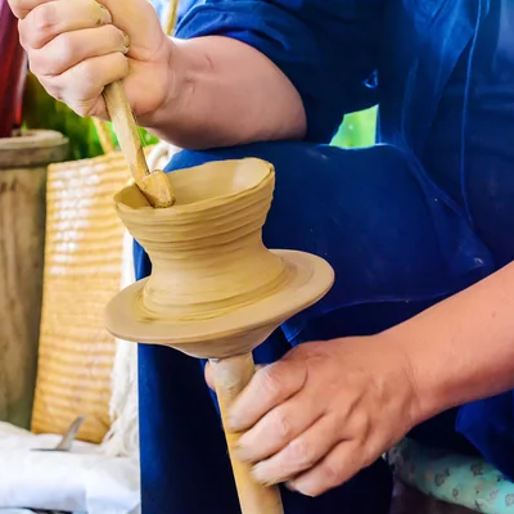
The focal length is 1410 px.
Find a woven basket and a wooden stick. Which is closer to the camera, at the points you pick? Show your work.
Woven basket: at (79, 296), depth ≈ 193.4 cm
Wooden stick: at (134, 148), depth ≈ 119.8 cm
Comparison: 119.8 < 193.4
Closer: wooden stick
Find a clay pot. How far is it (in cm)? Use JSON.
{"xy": [211, 264], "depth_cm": 116.9}
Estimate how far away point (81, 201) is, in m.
1.92
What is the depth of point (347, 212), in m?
1.34
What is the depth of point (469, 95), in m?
1.38
